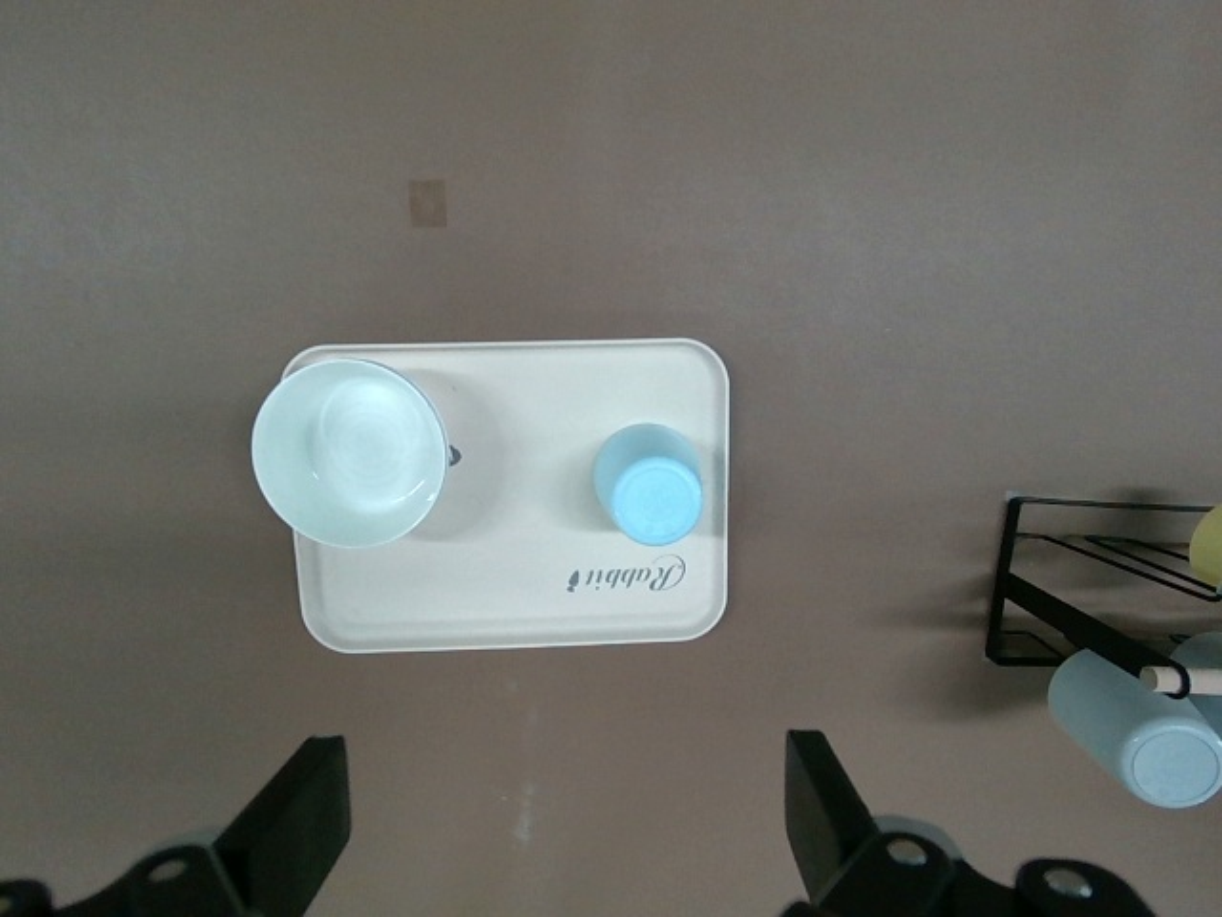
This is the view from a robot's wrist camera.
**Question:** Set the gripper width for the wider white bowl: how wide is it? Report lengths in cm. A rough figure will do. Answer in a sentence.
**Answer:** The wider white bowl has a width of 12 centimetres.

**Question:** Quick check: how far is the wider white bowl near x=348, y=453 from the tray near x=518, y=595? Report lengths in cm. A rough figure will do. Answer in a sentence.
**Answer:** The distance of the wider white bowl from the tray is about 16 centimetres.

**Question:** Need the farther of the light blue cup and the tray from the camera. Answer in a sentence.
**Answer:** Ranking the light blue cup and the tray by depth, the farther comes out as the tray.

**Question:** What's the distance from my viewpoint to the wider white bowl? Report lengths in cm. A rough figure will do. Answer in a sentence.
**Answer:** Seen from the camera, the wider white bowl lies at a depth of 50 centimetres.

